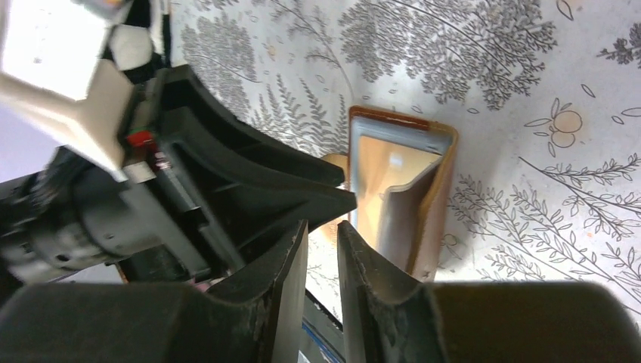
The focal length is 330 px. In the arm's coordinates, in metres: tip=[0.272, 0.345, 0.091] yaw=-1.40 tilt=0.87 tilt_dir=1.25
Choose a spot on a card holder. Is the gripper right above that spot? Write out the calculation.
Card holder: pixel (401, 164)
Going straight down, the gripper lands at: (403, 179)
Offset right in the image ≈ -0.003 m
Offset up in the image ≈ 0.009 m
Image right, in the arm's axes = (cos(yaw), sin(yaw)) = (cos(-1.40), sin(-1.40)) = (0.170, -0.985)
Image up, in the arm's axes = (-sin(yaw), cos(yaw)) = (0.985, 0.170)
Move = offset right × image right + offset up × image up = -0.003 × (0.170, -0.985) + 0.009 × (0.985, 0.170) = (0.008, 0.004) m
Goal = tip + move = (0.272, 0.345) + (0.008, 0.004) = (0.280, 0.349) m
Distance to move = √(0.008² + 0.004²) = 0.009 m
Lined up (within 0.02 m)? 0.009 < 0.02, so yes
